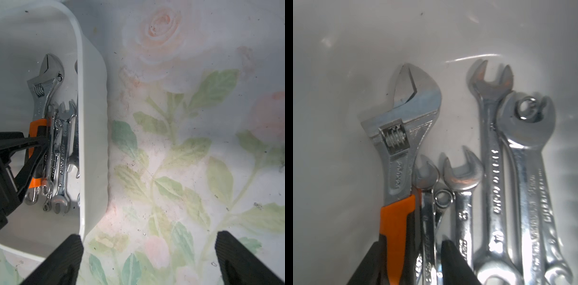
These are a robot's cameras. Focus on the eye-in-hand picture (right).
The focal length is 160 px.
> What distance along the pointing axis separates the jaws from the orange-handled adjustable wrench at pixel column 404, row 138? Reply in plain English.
Counting only the direction the gripper points, the orange-handled adjustable wrench at pixel column 404, row 138 is ahead of the jaw tips by 41 mm.
